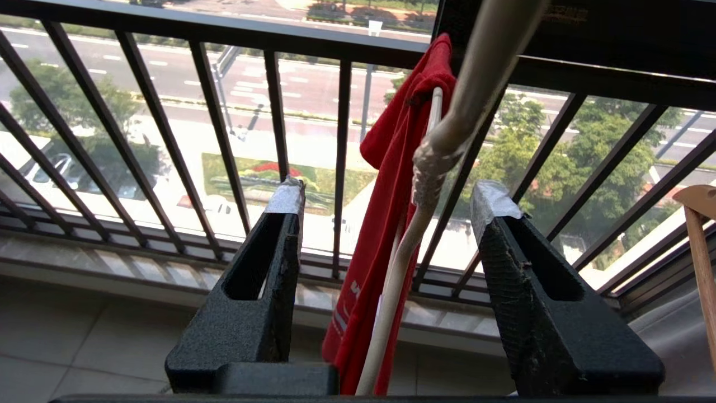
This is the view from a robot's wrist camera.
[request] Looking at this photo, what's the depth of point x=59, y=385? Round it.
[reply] about 1.3 m
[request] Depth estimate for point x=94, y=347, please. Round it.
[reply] about 1.3 m
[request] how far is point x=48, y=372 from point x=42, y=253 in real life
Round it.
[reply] about 0.4 m
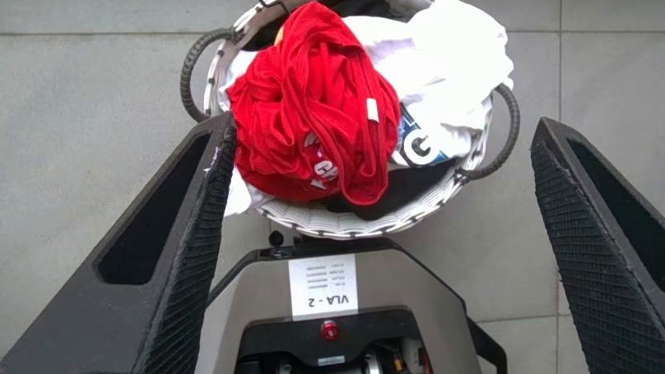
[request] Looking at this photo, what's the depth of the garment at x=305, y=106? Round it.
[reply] about 0.6 m
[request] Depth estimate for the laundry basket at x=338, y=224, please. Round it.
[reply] about 0.8 m
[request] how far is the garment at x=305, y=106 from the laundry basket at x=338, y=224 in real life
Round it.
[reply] about 0.2 m
